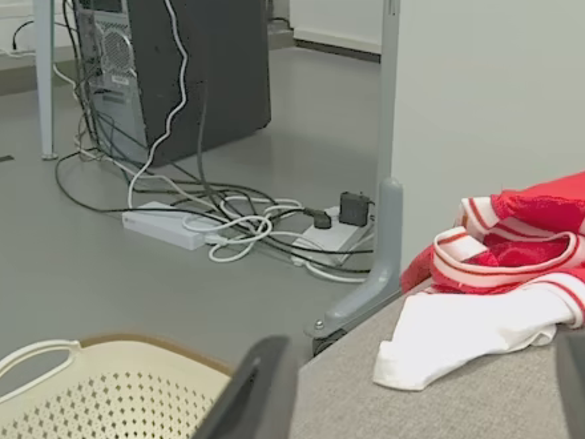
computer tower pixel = (169, 60)
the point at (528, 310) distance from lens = 35.3 centimeters
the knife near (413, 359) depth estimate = Not in view
